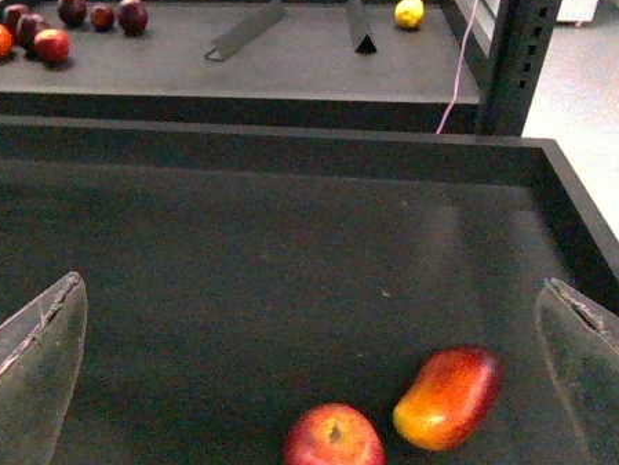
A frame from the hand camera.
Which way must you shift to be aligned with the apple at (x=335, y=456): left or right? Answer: The apple at (x=335, y=456) is positioned to the gripper's right.
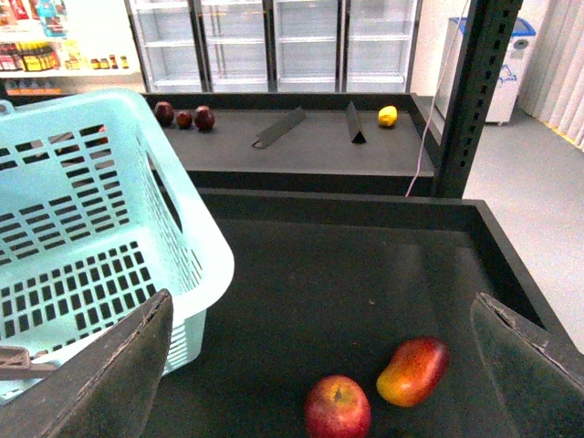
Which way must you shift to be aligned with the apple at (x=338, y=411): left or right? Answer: The apple at (x=338, y=411) is positioned to the gripper's right.
